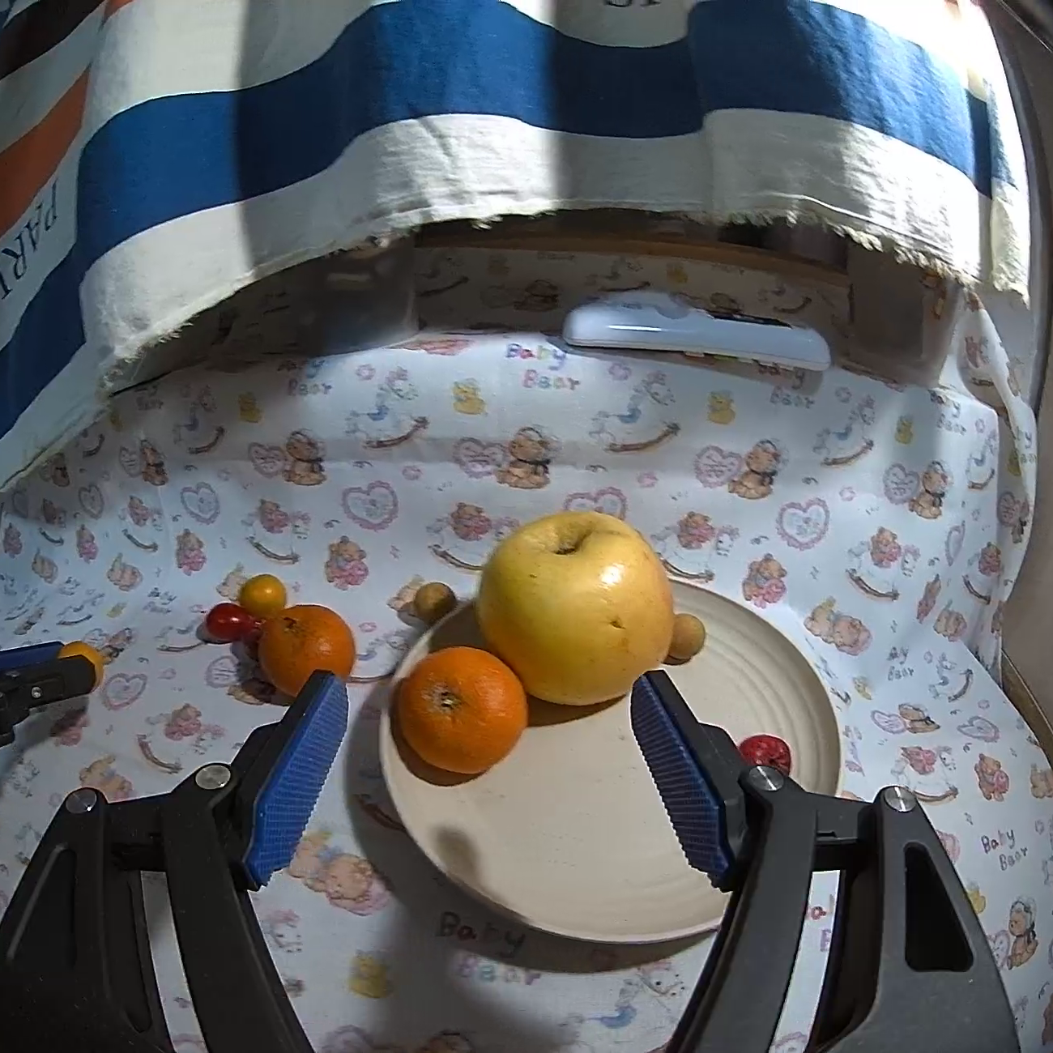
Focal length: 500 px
Q1. Before I do anything, I need to know how wide the tangerine located at (460, 707) is.
A1. I'd estimate 1.9 inches.

